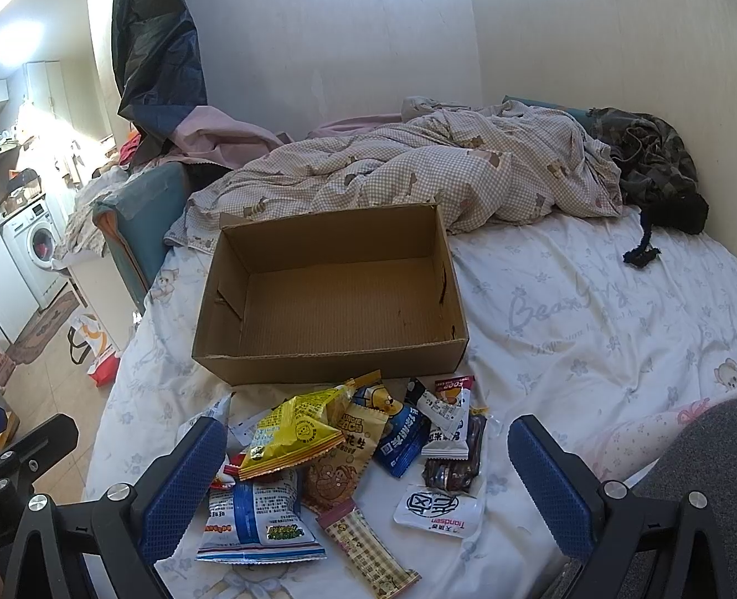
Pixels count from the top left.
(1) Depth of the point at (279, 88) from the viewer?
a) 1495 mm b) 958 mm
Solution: a
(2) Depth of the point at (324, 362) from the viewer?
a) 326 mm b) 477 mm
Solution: a
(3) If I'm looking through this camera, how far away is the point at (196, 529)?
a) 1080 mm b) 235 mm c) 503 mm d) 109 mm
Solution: b
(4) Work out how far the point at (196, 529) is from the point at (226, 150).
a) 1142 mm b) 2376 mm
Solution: a
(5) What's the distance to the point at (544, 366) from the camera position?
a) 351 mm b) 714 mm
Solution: a
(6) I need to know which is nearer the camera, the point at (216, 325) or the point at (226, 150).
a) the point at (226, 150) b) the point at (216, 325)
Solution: b
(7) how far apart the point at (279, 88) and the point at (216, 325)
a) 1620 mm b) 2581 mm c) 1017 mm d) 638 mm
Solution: a
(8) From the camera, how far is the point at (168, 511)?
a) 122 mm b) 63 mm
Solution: b
